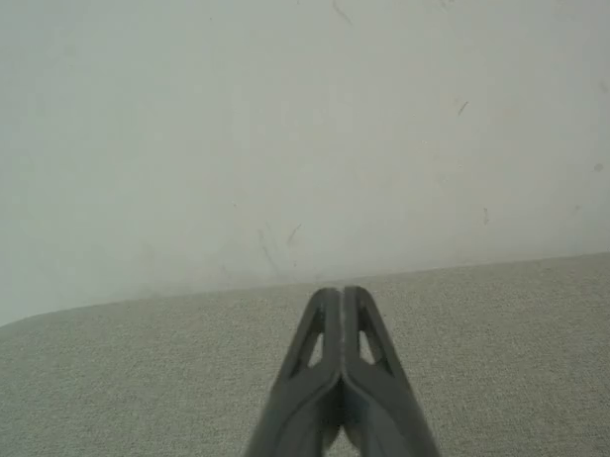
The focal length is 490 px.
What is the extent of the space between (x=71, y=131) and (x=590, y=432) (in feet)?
1.70

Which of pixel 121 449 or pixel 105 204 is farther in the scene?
pixel 105 204

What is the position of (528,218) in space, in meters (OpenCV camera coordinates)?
(0.259, -0.012, 0.542)

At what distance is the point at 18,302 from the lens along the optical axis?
0.63 metres

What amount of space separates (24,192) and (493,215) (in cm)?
51.9

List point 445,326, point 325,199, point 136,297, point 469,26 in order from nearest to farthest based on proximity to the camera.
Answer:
point 445,326, point 469,26, point 325,199, point 136,297

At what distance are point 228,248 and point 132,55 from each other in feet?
0.74

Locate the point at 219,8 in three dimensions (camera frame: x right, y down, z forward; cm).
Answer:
(-7.7, -20.0, 45.0)

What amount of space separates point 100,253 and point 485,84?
0.47m

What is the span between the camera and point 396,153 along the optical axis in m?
0.51

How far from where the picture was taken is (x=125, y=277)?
0.61 m

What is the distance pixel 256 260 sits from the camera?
0.59 m

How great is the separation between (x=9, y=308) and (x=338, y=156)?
0.46 metres

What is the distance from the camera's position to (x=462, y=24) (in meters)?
0.44

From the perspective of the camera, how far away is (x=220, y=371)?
1.175 feet

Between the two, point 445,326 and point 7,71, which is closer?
point 445,326

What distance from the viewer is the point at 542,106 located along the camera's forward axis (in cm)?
47.4

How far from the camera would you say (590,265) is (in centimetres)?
39.0

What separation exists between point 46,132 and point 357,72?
1.052 feet

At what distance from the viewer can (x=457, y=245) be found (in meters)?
0.57

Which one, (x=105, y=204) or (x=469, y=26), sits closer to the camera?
(x=469, y=26)

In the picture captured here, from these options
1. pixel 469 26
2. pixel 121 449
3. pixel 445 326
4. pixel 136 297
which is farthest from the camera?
pixel 136 297

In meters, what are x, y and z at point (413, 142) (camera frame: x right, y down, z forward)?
(0.113, -0.090, 0.502)
